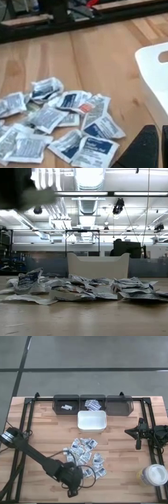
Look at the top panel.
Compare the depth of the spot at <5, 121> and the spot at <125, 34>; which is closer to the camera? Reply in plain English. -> Between the spot at <125, 34> and the spot at <5, 121>, the nearer to the camera turns out to be the spot at <5, 121>.
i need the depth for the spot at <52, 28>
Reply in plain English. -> From the lens, the spot at <52, 28> is about 75.1 centimetres away.
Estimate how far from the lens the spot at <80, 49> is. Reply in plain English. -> The picture puts the spot at <80, 49> at a depth of 64.2 centimetres.
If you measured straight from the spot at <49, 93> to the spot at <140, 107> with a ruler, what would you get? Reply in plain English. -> The segment joining the spot at <49, 93> and the spot at <140, 107> has a length of 15.7 centimetres.
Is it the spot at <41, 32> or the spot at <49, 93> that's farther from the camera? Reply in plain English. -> Of the spot at <41, 32> and the spot at <49, 93>, the camera is farther from the spot at <41, 32>.
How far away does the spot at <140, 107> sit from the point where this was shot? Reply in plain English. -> The distance from the camera to the spot at <140, 107> is 41.7 centimetres.
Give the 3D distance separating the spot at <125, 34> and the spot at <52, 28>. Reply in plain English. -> The spot at <125, 34> and the spot at <52, 28> sit about 19.3 centimetres from each other.
